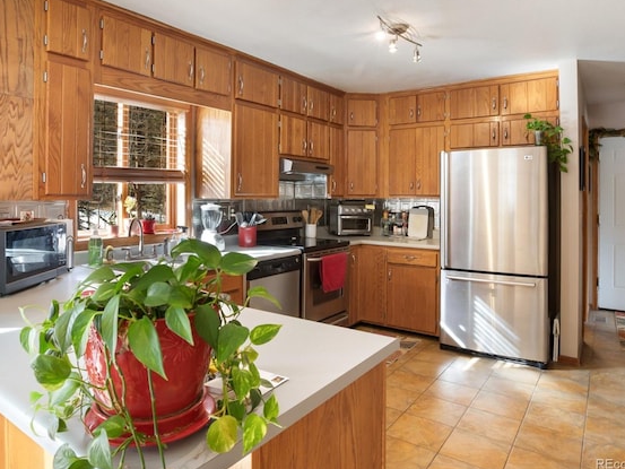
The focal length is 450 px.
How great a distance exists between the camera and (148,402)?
0.68m

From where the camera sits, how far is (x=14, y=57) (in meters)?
2.20

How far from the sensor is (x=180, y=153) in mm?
3494

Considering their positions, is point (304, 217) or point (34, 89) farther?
point (304, 217)

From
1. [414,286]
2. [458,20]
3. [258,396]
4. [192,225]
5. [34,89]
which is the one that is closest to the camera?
[258,396]

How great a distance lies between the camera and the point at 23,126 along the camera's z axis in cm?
226

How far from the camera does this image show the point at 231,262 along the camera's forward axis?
75 centimetres

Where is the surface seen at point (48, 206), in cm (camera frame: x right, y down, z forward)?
(-156, -17, 264)

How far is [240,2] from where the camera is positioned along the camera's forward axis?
8.44 feet

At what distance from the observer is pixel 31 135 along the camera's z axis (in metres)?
2.30

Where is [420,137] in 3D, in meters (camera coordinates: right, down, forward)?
(1.07, -0.96, 4.45)

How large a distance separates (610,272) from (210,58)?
4937mm

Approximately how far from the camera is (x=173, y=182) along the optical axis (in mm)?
3412

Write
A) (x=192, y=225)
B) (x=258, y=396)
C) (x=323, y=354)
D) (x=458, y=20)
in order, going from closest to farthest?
(x=258, y=396)
(x=323, y=354)
(x=458, y=20)
(x=192, y=225)

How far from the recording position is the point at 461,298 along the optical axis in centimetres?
376

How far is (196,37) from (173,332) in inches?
115

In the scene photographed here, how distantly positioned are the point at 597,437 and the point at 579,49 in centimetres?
264

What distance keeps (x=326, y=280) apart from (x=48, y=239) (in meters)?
2.19

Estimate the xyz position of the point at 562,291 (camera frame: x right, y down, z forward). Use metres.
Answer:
(2.04, 0.46, 3.70)

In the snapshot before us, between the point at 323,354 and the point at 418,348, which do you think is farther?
the point at 418,348

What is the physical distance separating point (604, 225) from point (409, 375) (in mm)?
3457

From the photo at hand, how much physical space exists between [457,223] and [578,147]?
1.11 metres

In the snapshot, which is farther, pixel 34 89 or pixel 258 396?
pixel 34 89
